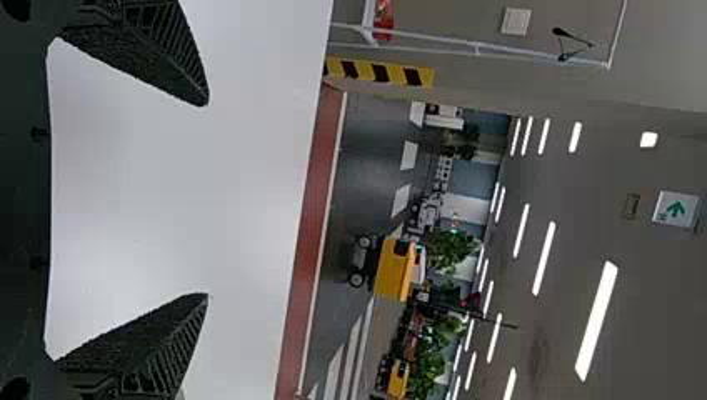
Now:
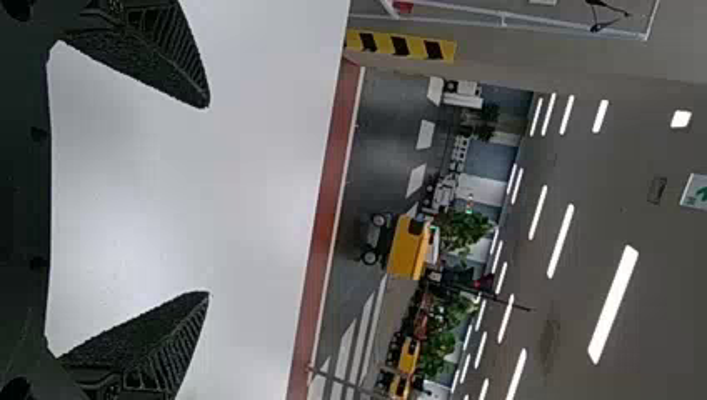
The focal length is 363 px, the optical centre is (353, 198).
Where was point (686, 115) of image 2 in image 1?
[653, 136]
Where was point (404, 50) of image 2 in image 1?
[384, 77]
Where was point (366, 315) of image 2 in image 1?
[354, 338]
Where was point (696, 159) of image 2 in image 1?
[665, 178]
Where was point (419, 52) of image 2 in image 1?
[398, 79]
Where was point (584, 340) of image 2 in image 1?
[571, 358]
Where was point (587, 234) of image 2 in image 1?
[569, 250]
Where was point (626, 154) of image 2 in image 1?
[601, 172]
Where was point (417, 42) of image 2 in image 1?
[397, 69]
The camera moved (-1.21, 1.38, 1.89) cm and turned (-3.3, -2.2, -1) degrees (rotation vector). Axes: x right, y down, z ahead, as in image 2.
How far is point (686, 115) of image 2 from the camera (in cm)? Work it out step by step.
In image 1: (653, 136)
Lens distortion: small
With the camera's turn undone = (653, 136) rotated by (3.3, 2.2, 1) degrees = (682, 117)
Disparity in x = 682 - 686 = -4 px, too small to triangulate
Depth by eye ~ 317.8 cm
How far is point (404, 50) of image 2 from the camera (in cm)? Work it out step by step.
In image 1: (384, 77)
Lens distortion: small
With the camera's turn undone = (384, 77) rotated by (3.3, 2.2, 1) degrees = (401, 53)
Disparity in x = 401 - 404 = -3 px, too small to triangulate
Depth by eye ~ 201.7 cm
